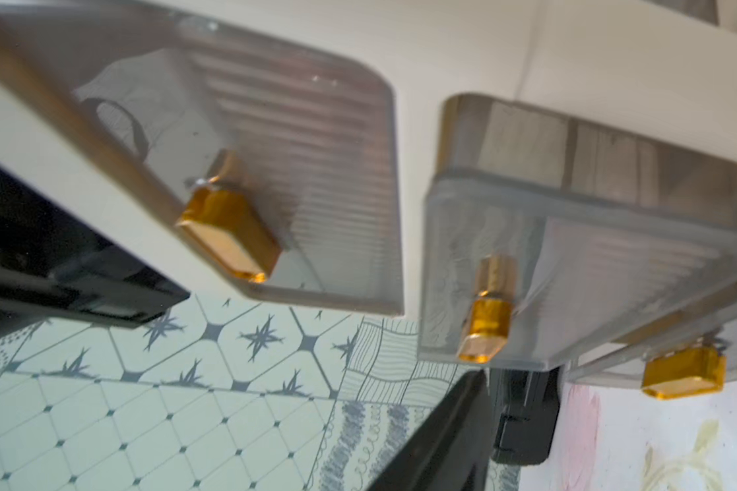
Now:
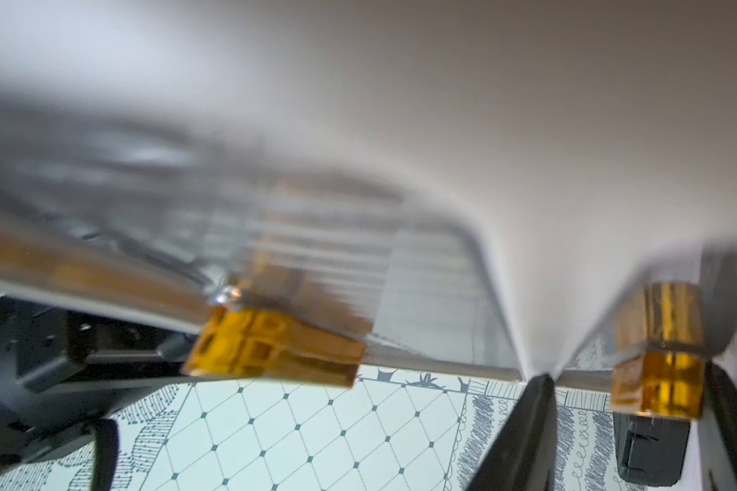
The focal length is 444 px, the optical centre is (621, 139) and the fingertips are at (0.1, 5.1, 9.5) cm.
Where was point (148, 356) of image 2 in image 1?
[35, 281]
